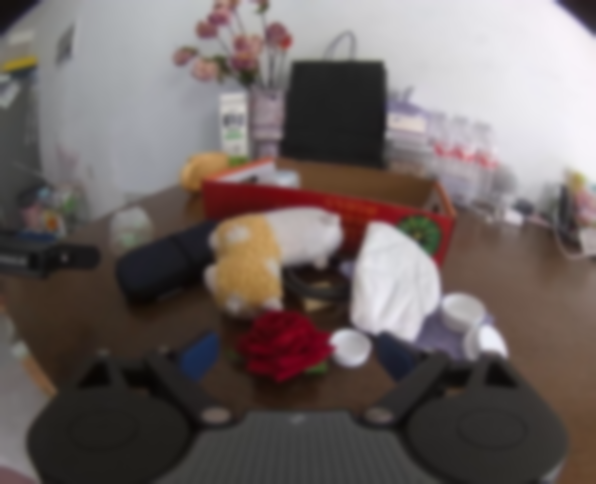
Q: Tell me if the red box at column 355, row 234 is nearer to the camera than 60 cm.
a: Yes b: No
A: a: Yes
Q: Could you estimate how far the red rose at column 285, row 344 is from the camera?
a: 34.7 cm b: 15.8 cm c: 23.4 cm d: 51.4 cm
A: b: 15.8 cm
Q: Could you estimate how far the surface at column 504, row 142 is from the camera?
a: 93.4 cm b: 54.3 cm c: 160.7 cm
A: b: 54.3 cm
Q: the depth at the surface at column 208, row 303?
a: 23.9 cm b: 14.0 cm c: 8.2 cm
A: a: 23.9 cm
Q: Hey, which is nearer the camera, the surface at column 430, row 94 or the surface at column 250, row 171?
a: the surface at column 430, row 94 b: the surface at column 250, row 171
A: b: the surface at column 250, row 171
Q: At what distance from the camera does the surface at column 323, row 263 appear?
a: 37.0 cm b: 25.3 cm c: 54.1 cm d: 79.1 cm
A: b: 25.3 cm
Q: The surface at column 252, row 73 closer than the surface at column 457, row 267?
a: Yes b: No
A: b: No
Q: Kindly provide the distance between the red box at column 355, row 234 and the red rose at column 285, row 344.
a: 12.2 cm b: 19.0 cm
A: b: 19.0 cm
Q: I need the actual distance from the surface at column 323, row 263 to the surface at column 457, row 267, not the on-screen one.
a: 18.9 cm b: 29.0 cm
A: a: 18.9 cm
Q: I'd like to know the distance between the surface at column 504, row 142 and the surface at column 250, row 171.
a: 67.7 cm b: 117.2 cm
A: a: 67.7 cm
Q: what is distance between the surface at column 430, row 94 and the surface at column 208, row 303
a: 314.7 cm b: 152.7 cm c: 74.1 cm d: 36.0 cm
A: c: 74.1 cm
